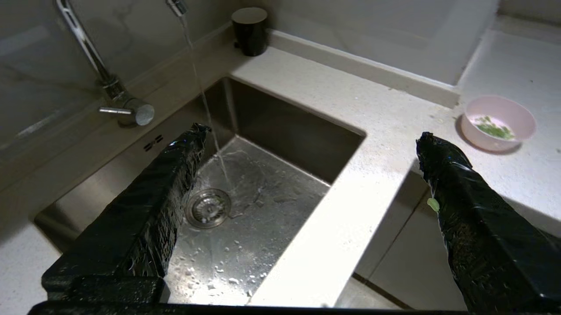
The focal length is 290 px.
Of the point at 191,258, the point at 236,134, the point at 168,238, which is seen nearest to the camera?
the point at 168,238

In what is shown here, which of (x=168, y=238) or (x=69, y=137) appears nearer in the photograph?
(x=168, y=238)

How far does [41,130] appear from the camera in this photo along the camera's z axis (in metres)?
0.539

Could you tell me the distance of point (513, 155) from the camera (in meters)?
0.531

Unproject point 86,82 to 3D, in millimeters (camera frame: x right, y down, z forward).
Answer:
(-388, -161, 561)

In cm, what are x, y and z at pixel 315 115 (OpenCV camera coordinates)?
(7.4, -10.5, 63.3)

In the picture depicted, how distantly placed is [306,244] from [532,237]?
14.48 inches

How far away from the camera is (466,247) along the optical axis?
0.101m

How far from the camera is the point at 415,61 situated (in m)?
0.603

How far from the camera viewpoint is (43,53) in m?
0.490

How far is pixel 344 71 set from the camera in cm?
70.4

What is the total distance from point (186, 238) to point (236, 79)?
406mm

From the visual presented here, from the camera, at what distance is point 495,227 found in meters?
0.091

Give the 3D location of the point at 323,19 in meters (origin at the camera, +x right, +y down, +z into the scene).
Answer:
(0.096, -0.335, 0.663)

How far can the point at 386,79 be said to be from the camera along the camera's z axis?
2.149 ft

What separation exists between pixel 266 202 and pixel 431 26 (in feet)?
1.707

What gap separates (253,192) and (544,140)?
24.63 inches

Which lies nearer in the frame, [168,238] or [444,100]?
[168,238]

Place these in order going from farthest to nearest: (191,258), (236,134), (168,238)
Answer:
1. (236,134)
2. (191,258)
3. (168,238)

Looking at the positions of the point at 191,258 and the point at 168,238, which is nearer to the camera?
the point at 168,238

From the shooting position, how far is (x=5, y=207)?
497mm

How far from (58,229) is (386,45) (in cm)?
74.9

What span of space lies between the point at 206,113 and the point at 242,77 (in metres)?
0.128
